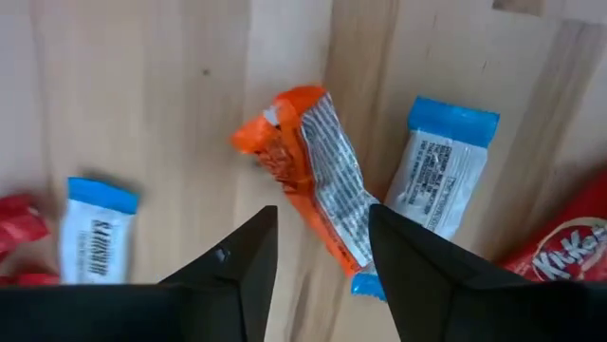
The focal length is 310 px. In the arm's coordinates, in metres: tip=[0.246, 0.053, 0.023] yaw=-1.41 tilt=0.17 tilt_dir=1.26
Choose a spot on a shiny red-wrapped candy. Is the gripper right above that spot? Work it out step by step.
Shiny red-wrapped candy: pixel (569, 249)
Going straight down, the gripper lands at: (332, 213)
Gap right in the picture ≈ 0.093 m
Gap up in the picture ≈ -0.016 m
Picture right, in the arm's axes = (cos(yaw), sin(yaw)) = (cos(-1.41), sin(-1.41)) = (0.160, -0.987)
Picture up, in the arm's axes = (-sin(yaw), cos(yaw)) = (0.987, 0.160)
Move = gap right × picture right + gap up × picture up = 0.093 × (0.160, -0.987) + (-0.016) × (0.987, 0.160) = (-0.001, -0.094) m
Goal = tip + move = (0.246, 0.053) + (-0.001, -0.094) = (0.245, -0.041) m
Length of the move = √((-0.001)² + (-0.094)²) = 0.094 m
Lined up (within 0.02 m)? 0.094 ≥ 0.02, so no
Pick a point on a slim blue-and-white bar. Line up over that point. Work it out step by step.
Slim blue-and-white bar: pixel (438, 168)
Going straight down, the gripper lands at: (332, 213)
Gap right in the picture ≈ 0.041 m
Gap up in the picture ≈ 0.015 m
Picture right, in the arm's axes = (cos(yaw), sin(yaw)) = (cos(-1.41), sin(-1.41)) = (0.160, -0.987)
Picture up, in the arm's axes = (-sin(yaw), cos(yaw)) = (0.987, 0.160)
Move = gap right × picture right + gap up × picture up = 0.041 × (0.160, -0.987) + 0.015 × (0.987, 0.160) = (0.021, -0.038) m
Goal = tip + move = (0.246, 0.053) + (0.021, -0.038) = (0.267, 0.015) m
Length of the move = √(0.021² + (-0.038)²) = 0.043 m
Lined up before moving (within 0.02 m)? 0.043 ≥ 0.02, so no
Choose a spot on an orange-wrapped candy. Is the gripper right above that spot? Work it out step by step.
Orange-wrapped candy: pixel (310, 186)
Going straight down, the gripper lands at: (332, 213)
Gap right in the picture ≈ -0.009 m
Gap up in the picture ≈ 0.009 m
Picture right, in the arm's axes = (cos(yaw), sin(yaw)) = (cos(-1.41), sin(-1.41)) = (0.160, -0.987)
Picture up, in the arm's axes = (-sin(yaw), cos(yaw)) = (0.987, 0.160)
Move = gap right × picture right + gap up × picture up = -0.009 × (0.160, -0.987) + 0.009 × (0.987, 0.160) = (0.007, 0.010) m
Goal = tip + move = (0.246, 0.053) + (0.007, 0.010) = (0.253, 0.063) m
Length of the move = √(0.007² + 0.010²) = 0.012 m
Lined up (within 0.02 m)? 0.012 < 0.02, so yes
